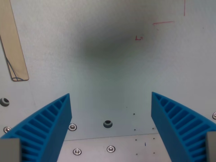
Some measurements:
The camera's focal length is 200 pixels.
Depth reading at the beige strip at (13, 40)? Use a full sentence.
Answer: The beige strip at (13, 40) is at a depth of 270mm.
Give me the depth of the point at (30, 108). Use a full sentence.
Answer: From where the picture was taken, the point at (30, 108) is about 313mm away.
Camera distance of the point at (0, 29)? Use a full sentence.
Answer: The distance between the camera and the point at (0, 29) comes out to 264mm.
